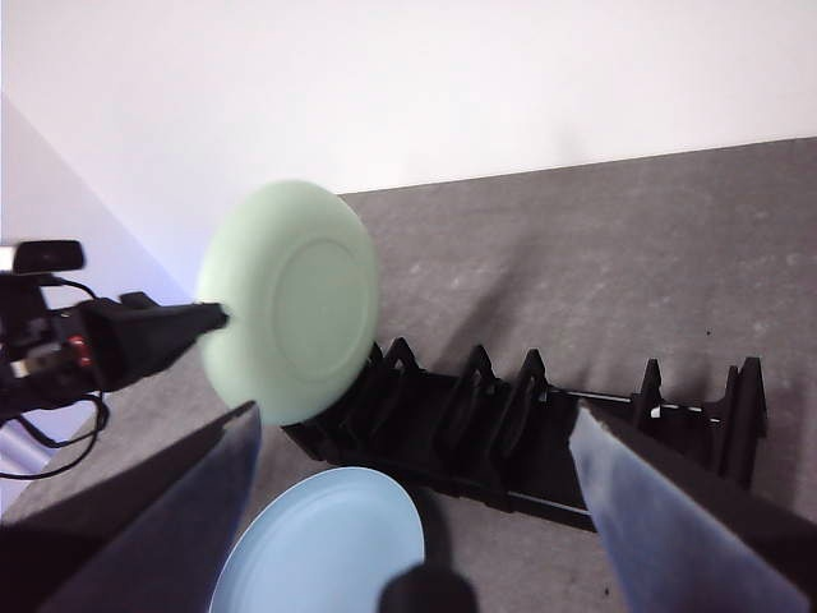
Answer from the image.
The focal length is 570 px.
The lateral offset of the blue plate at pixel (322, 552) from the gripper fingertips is 0.085 meters left.
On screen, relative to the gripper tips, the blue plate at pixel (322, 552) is lower.
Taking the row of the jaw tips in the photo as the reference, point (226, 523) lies below it.
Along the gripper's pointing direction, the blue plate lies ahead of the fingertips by 0.282 meters.
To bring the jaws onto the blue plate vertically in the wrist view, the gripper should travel 0.317 meters down.
